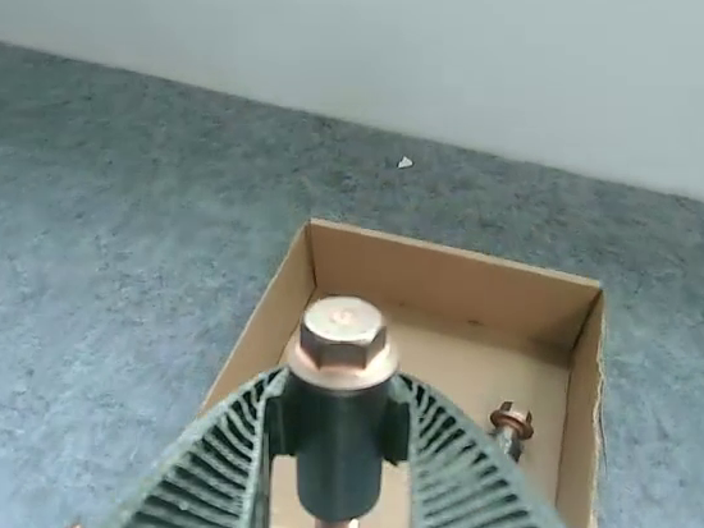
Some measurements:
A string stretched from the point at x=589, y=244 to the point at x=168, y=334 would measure 25.6 centimeters.
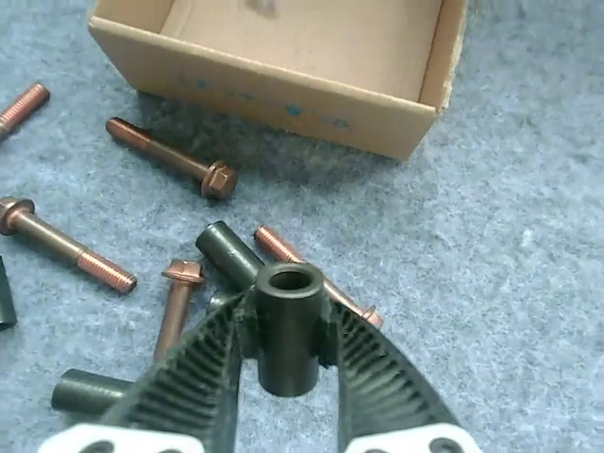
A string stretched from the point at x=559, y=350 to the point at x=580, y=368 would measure 1.3 centimeters.
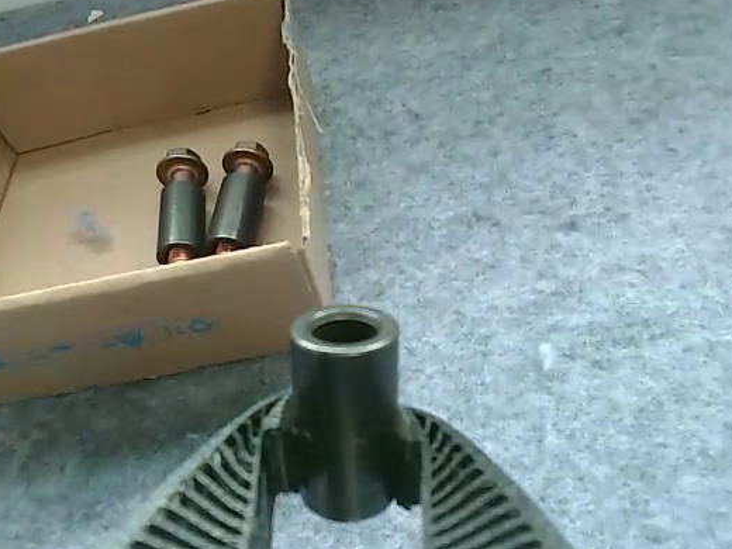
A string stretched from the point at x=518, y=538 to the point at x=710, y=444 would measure 11.8 centimeters.
